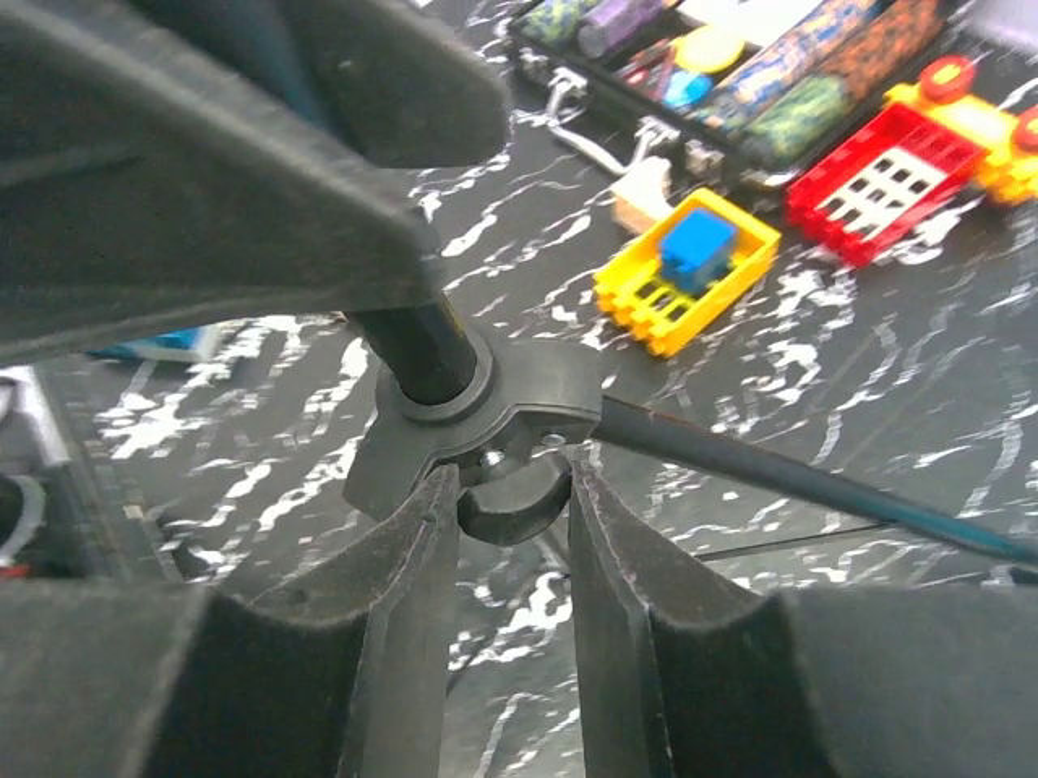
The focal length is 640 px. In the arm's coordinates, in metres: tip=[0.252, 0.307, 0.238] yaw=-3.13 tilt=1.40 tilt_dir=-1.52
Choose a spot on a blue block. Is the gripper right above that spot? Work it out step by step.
Blue block: at (698, 250)
Going straight down, the gripper lands at: (513, 479)
Offset right in the image ≈ 0.079 m
Offset up in the image ≈ 0.224 m
Image right, in the arm's axes = (cos(yaw), sin(yaw)) = (cos(-3.13), sin(-3.13)) = (-1.000, -0.012)
Image up, in the arm's axes = (-sin(yaw), cos(yaw)) = (0.012, -1.000)
Move = offset right × image right + offset up × image up = 0.079 × (-1.000, -0.012) + 0.224 × (0.012, -1.000) = (-0.076, -0.225) m
Goal = tip + move = (0.252, 0.307) + (-0.076, -0.225) = (0.176, 0.082) m
Length of the move = √((-0.076)² + (-0.225)²) = 0.237 m
Lined up (within 0.02 m)? 0.237 ≥ 0.02, so no
